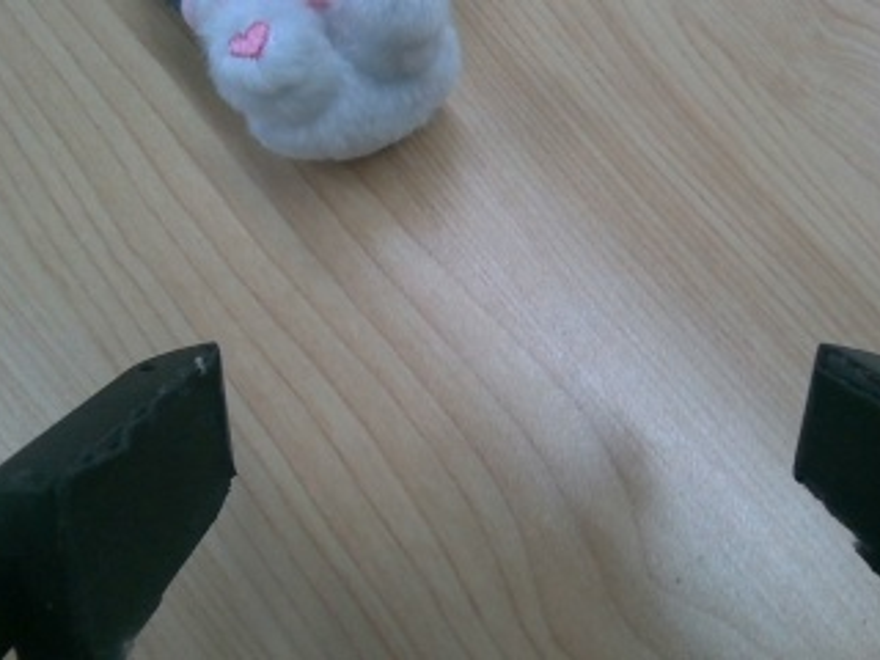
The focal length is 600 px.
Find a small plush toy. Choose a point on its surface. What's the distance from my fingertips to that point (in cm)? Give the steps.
Where the fingertips would meet: at (505, 375), depth ~ 11.2 cm
Small plush toy: at (336, 70), depth ~ 11.8 cm
Ahead = object depth - fingertip depth = 11.8 - 11.2 = 0.6 cm
Right of the fingertips ~ -3.3 cm
Down from the fingertips ~ -6.0 cm
Total distance = sqrt(ahead**2 + right**2 + down**2) = sqrt(0.6**2 + (-3.3)**2 + (-6.0)**2) = 6.9 cm
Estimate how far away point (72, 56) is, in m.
0.166
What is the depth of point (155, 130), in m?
0.159
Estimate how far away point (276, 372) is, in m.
0.143
